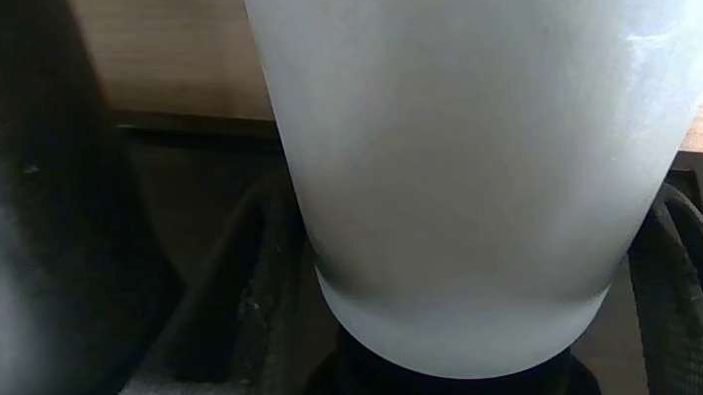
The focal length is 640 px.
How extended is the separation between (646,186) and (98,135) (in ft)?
0.310

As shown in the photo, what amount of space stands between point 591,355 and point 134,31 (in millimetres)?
156

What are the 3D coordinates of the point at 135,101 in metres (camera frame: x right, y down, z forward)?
(-0.068, -0.030, 0.213)

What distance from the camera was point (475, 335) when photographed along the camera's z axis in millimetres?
77

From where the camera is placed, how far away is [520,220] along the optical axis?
0.061m

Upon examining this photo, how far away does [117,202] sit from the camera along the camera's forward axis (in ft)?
0.420

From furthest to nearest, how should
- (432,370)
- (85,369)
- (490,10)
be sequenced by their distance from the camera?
(85,369) → (432,370) → (490,10)

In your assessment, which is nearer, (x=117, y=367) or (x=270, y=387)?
(x=270, y=387)

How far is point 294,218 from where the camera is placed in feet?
0.273

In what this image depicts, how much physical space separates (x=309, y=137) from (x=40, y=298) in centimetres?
8.0

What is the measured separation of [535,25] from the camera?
0.044m

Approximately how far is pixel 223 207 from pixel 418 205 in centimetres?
11.7

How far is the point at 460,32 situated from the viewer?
4.6 cm

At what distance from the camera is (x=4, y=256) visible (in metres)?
0.109

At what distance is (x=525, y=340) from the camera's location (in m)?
0.080

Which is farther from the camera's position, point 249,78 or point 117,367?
point 249,78

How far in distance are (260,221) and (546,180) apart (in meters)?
0.038

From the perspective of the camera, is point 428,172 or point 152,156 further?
point 152,156

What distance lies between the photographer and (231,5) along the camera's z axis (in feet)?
0.611

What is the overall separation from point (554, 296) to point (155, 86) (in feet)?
0.544

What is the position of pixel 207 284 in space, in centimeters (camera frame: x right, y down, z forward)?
(-1.5, 0.9, 7.0)

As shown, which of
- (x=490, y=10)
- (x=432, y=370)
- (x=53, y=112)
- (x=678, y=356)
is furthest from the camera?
(x=53, y=112)

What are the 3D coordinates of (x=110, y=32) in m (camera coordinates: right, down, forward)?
(-0.071, -0.049, 0.198)
